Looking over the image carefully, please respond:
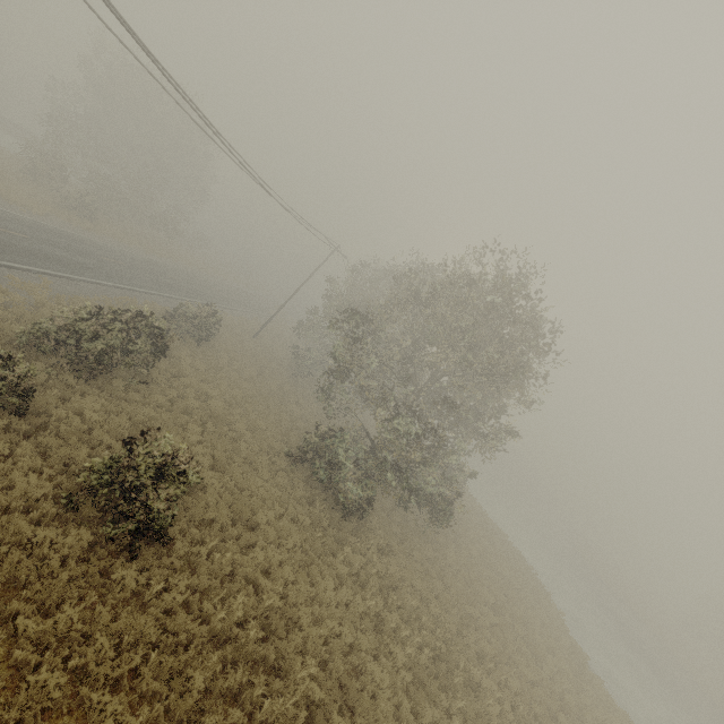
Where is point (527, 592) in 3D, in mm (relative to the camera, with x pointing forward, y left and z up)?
(24719, -11317, -15720)

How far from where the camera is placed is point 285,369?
33.5 meters

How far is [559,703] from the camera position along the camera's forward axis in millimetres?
15359

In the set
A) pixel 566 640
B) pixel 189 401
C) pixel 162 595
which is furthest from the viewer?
pixel 566 640

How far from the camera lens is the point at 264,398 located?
23.8 metres

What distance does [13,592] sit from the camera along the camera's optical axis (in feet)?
24.2

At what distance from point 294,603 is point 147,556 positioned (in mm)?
4829

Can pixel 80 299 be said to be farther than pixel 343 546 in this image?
Yes

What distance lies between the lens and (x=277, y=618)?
10.1m

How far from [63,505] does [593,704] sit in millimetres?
25266

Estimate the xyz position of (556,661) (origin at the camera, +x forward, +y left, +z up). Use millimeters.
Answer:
(19094, -10233, -15782)

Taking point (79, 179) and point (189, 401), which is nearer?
point (189, 401)

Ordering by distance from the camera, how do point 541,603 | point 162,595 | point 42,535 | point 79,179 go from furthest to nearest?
1. point 79,179
2. point 541,603
3. point 162,595
4. point 42,535

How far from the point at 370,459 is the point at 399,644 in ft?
26.2

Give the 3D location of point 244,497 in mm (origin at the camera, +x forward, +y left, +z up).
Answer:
(13641, 4412, -5094)

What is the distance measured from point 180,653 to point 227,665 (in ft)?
4.01

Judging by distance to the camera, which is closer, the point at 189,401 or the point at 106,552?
the point at 106,552

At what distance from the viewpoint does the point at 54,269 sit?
19922mm
